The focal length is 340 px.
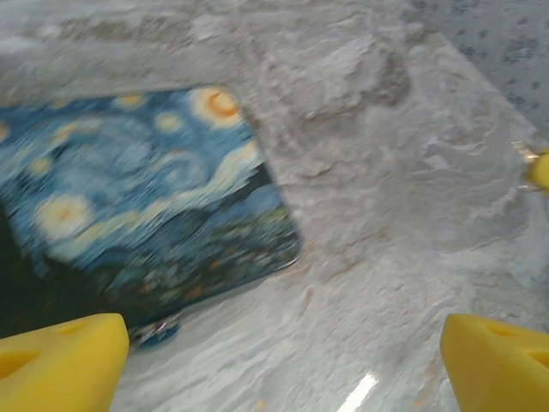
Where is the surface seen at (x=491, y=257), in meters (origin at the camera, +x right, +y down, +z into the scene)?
(0.229, 0.053, 0.349)

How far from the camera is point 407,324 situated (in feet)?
0.929

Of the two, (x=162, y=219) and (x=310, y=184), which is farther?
(x=310, y=184)

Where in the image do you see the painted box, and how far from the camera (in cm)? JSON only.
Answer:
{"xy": [141, 206], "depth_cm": 16.9}

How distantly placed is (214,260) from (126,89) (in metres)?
0.195

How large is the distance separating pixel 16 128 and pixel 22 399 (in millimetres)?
152

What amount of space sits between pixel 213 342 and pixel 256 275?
8.3 centimetres

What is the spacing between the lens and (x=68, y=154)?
0.550 ft

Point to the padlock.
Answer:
[158,330]

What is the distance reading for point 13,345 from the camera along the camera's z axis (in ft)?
0.239

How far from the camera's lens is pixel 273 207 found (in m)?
0.195

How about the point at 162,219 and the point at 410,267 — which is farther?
the point at 410,267

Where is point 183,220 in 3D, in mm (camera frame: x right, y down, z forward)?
(-46, 7, 174)

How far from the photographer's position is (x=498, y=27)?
1.626ft

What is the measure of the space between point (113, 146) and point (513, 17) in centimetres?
57.8

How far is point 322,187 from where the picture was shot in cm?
31.4

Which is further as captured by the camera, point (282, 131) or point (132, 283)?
point (282, 131)

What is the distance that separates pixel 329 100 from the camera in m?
0.365

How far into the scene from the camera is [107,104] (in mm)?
187
